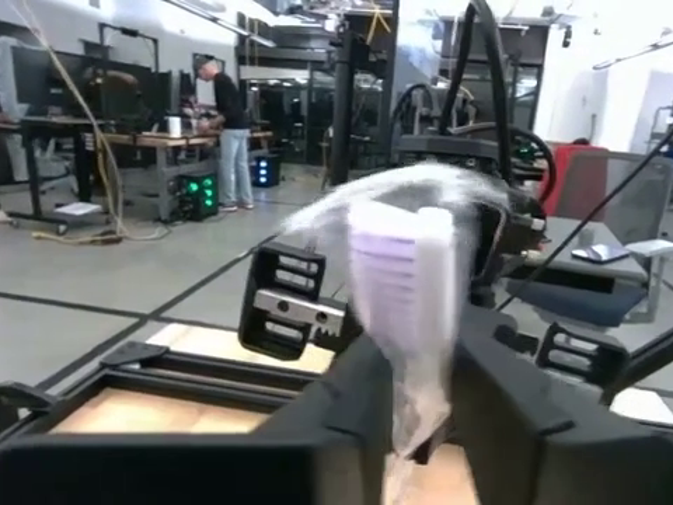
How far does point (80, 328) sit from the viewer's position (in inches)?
100.47

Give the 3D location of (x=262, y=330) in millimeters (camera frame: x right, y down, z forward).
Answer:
(-37, 39, 233)

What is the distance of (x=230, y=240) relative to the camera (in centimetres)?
431.2

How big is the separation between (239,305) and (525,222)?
9.355 feet

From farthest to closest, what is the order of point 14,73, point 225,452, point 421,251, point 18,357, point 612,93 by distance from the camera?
1. point 612,93
2. point 14,73
3. point 18,357
4. point 421,251
5. point 225,452

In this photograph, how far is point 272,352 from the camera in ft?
0.783

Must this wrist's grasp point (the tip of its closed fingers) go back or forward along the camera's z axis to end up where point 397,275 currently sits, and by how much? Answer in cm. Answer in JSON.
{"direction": "back", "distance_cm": 2.8}

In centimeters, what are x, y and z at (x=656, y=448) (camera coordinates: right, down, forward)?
(2.7, 1.6, 3.6)

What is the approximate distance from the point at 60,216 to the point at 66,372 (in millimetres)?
2472

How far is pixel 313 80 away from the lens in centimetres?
547.5

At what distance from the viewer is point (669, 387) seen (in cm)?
218.8

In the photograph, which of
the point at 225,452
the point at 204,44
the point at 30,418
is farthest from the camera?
the point at 204,44

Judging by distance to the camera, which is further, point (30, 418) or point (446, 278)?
point (30, 418)

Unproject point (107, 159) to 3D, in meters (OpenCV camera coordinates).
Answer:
(-2.125, -0.868, 4.407)

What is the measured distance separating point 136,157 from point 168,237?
104.8cm

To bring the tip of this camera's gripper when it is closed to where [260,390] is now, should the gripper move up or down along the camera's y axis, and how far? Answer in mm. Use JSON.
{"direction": "down", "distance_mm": 147}

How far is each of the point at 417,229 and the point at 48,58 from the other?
16.023 feet

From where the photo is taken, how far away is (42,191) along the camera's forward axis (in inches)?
177.52

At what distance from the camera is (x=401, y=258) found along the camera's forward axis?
7.9 cm

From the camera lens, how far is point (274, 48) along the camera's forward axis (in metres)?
5.427

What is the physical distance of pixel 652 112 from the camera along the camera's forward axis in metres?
4.603

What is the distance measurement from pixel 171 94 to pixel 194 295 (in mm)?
2794

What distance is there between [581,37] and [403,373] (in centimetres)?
570.5

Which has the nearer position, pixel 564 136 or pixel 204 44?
pixel 564 136

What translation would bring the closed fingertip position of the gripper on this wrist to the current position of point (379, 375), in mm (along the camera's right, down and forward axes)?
(-12, 0, -32)

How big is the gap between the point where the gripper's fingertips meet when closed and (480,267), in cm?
12.5

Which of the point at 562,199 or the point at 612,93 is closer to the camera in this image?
the point at 562,199
